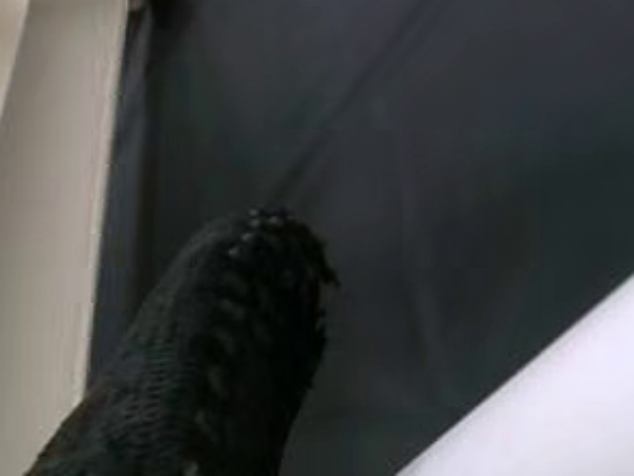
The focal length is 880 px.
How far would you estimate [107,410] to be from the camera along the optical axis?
6.8 centimetres

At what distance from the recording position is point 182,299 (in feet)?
0.249

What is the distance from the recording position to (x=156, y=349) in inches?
2.83

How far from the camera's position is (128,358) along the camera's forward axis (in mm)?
74

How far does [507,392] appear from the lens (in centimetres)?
7.0

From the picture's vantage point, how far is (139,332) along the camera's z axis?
76 mm

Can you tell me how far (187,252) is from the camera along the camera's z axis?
0.085 meters
